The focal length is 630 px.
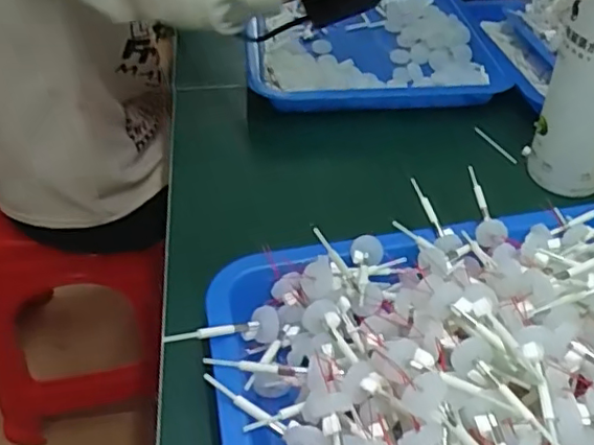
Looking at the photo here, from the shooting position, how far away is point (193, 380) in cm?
36.0

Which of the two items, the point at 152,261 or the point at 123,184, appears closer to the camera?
the point at 123,184

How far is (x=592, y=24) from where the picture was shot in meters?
0.417

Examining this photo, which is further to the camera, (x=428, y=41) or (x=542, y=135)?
(x=428, y=41)

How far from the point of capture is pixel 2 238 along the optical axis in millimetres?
924

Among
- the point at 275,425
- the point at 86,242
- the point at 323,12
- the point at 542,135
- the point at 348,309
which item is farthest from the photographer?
the point at 86,242

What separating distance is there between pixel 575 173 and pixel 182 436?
0.358 metres

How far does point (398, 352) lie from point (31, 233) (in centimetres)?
74.4

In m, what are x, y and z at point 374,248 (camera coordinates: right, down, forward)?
(0.052, 0.017, 0.408)

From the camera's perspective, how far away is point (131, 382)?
1.123 meters

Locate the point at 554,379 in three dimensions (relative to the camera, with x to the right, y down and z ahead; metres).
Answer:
(0.124, 0.076, 0.291)

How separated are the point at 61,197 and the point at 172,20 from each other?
0.404 metres

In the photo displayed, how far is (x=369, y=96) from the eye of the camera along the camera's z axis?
0.588m

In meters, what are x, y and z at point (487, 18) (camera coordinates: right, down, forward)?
(0.240, -0.257, 0.753)

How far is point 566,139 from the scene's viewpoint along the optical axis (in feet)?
1.581

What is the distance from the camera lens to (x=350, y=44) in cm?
72.2

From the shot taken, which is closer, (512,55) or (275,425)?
(275,425)

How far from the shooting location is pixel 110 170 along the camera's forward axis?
0.829 m

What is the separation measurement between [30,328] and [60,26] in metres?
0.854

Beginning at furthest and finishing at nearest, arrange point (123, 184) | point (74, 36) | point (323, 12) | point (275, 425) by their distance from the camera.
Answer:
point (123, 184) → point (74, 36) → point (323, 12) → point (275, 425)

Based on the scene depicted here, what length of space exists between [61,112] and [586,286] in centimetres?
65.1

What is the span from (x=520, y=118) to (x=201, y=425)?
0.394 m

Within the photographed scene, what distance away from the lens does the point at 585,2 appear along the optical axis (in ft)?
1.366
